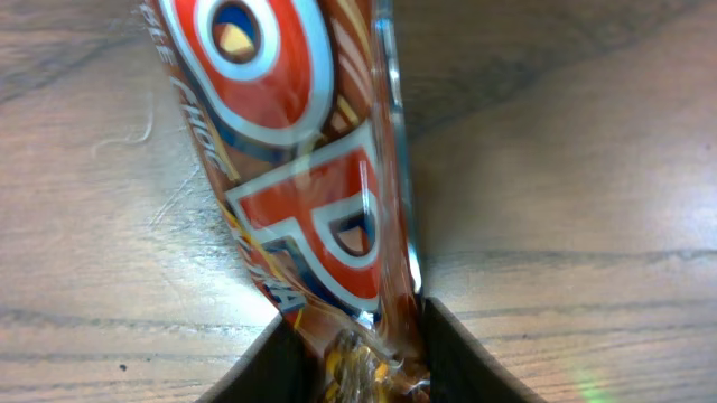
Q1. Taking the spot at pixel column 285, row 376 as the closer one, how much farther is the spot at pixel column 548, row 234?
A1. 0.025 meters

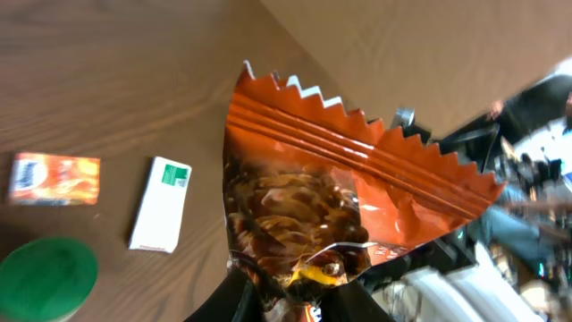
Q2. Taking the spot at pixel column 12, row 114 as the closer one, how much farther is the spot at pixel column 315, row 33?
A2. 0.581 meters

